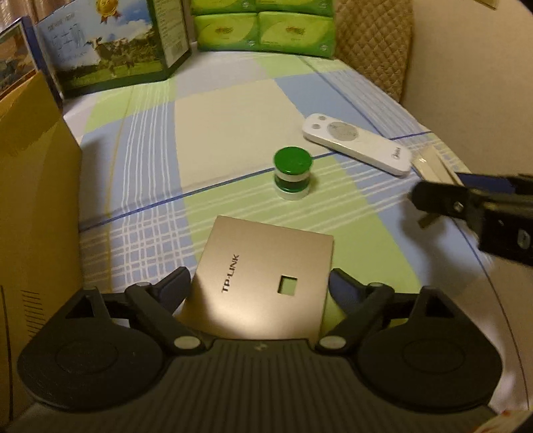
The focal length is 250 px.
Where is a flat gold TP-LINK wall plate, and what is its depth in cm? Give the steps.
Pixel: (263, 283)
Edges: (195, 271), (327, 295)
Span in the image = sqrt((327 - 195)^2 + (295 - 271)^2) = 134 px
Real span ≈ 8.4 cm
Depth = focal length * real span / span in the image = 250 * 8.4 / 134 = 15.7 cm
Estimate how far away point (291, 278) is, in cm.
15.0
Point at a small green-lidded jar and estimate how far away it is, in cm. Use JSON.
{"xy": [292, 173], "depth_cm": 18.0}
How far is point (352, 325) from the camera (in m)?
0.068
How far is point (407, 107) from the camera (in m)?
0.737
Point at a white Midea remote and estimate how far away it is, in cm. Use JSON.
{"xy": [356, 143], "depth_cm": 21.7}
